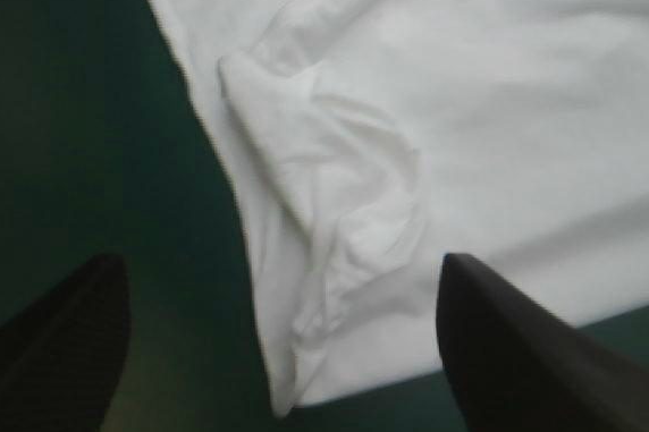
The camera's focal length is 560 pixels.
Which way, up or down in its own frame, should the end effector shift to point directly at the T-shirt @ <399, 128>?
down
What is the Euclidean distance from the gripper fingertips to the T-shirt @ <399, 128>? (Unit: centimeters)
about 20.6 centimeters
